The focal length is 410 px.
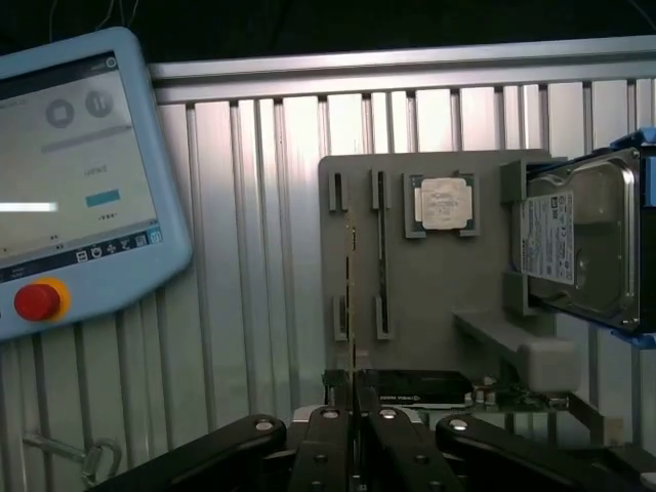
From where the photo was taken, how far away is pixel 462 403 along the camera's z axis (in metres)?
0.29

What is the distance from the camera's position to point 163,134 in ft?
1.13

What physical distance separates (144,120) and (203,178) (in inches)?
2.64

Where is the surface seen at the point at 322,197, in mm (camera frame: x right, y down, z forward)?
(-4, -48, 359)

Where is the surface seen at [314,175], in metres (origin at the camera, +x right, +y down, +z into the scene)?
(-0.012, -0.068, 0.363)

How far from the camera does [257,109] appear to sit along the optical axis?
365mm

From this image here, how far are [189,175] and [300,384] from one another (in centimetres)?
21.6

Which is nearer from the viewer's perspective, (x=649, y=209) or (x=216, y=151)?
(x=649, y=209)

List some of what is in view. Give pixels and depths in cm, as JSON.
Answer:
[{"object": "silver metal rail", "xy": [411, 64], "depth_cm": 35.9}]

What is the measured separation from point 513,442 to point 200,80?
1.215 feet

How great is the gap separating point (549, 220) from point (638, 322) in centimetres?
9.5

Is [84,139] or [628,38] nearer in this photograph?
[84,139]

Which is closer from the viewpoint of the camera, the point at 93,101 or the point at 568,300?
the point at 568,300

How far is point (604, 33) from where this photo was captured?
1.15 meters

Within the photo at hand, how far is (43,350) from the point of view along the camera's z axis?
37.1 cm

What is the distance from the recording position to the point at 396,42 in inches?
44.42

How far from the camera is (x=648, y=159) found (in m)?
0.21

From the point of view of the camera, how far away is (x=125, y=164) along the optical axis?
333 mm
